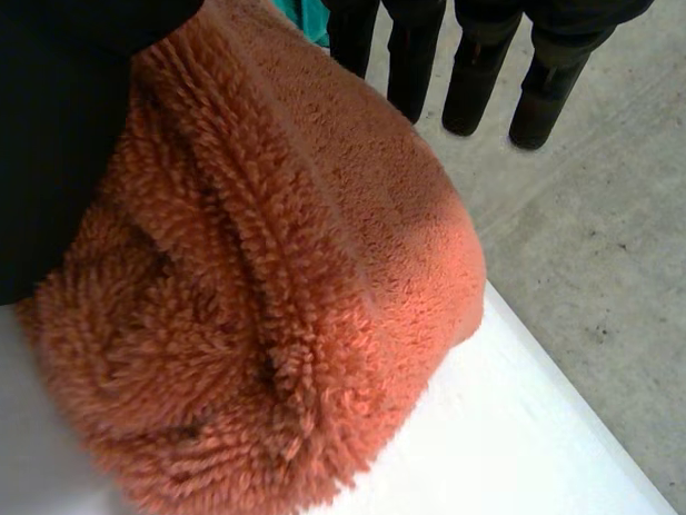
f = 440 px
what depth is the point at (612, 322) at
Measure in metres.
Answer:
0.592 metres
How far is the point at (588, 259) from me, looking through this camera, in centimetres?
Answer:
61.0 centimetres
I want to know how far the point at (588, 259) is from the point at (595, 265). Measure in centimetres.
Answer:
1.1 centimetres
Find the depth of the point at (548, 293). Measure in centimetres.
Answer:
63.0 centimetres
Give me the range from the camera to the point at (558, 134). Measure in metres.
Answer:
0.637 metres
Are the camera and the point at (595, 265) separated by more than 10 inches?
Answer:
Yep
